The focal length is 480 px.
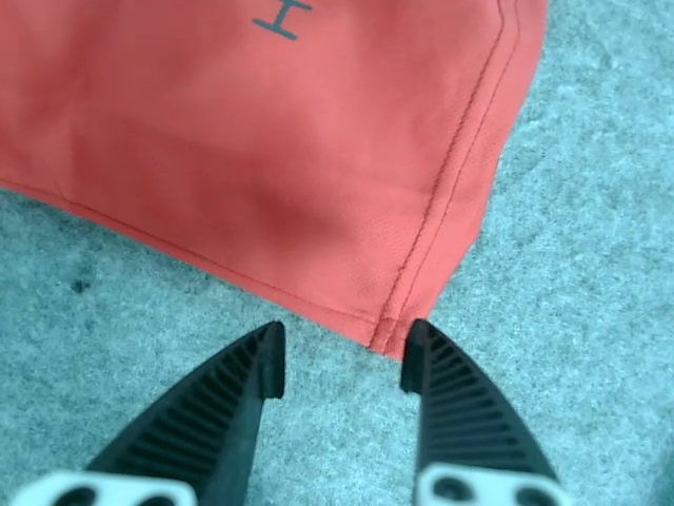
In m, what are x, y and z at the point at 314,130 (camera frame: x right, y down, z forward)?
(-0.006, -0.043, 0.176)

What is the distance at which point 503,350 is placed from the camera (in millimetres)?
193

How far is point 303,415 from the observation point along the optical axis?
0.191 metres

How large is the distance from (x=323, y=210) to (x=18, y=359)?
132 millimetres

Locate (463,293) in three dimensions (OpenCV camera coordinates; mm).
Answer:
(53, 19, 193)

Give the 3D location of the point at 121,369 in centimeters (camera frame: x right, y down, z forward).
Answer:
(-8.2, 4.8, 18.8)

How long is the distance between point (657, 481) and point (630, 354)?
0.054 m

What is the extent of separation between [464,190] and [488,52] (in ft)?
0.164

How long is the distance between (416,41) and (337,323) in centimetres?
10.9

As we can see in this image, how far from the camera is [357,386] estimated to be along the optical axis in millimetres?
191

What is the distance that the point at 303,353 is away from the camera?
0.626ft

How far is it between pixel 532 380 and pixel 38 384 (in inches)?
7.68

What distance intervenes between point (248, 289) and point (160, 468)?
104 mm

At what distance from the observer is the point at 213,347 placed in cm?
18.9

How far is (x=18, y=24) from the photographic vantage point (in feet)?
0.574

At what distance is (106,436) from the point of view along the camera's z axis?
18.8 cm

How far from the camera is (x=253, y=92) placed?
0.175m

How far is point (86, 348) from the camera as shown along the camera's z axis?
0.188 metres
